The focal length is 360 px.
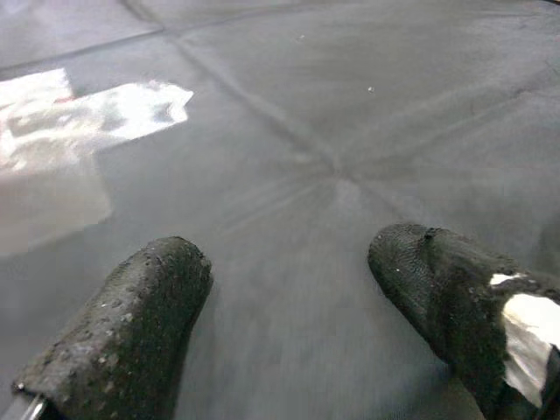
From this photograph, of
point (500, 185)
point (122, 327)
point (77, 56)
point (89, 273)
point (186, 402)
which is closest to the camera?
point (122, 327)

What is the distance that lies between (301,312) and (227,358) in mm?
24

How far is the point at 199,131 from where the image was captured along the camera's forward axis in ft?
0.560

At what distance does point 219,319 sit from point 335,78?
6.28 inches

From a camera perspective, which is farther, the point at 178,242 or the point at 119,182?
the point at 119,182

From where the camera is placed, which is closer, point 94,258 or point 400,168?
point 94,258

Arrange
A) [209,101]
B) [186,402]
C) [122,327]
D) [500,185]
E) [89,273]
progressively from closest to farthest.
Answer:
[122,327] → [186,402] → [89,273] → [500,185] → [209,101]

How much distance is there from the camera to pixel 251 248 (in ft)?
0.396

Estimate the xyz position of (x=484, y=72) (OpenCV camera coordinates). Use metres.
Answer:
(0.121, -0.083, 0.211)

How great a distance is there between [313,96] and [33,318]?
15.8 centimetres

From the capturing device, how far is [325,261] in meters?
0.117

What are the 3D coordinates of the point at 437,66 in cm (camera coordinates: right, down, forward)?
(9.4, -8.8, 21.6)

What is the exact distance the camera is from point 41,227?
12.9 centimetres

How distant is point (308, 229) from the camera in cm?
12.6

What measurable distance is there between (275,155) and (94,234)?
0.256 feet

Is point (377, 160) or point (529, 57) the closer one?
point (377, 160)

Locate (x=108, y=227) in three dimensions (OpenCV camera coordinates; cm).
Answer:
(-6.3, 0.6, 12.8)

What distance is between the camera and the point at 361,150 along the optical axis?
159 millimetres

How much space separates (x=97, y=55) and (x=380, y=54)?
0.618 feet

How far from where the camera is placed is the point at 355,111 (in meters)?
0.181

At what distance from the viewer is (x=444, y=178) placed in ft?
0.476

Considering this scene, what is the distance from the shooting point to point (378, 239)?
0.108m

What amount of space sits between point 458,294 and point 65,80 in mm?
238
